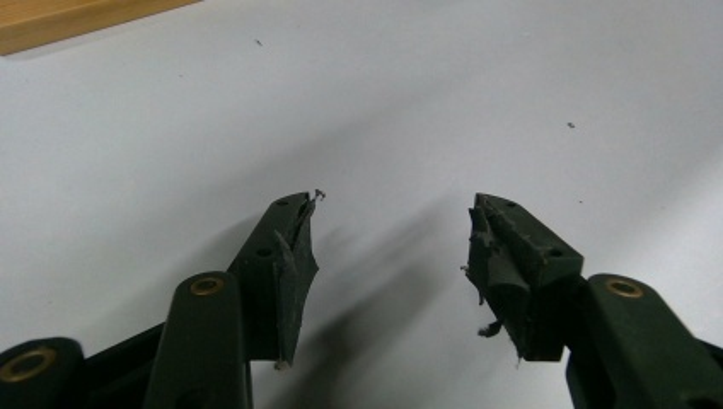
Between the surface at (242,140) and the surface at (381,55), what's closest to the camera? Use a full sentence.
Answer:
The surface at (242,140) and the surface at (381,55) differ in depth, and the closer of them is the surface at (242,140).
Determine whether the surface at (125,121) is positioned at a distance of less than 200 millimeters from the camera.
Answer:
yes
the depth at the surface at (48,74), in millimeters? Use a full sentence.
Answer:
The scene depth at the surface at (48,74) is 124 millimeters.
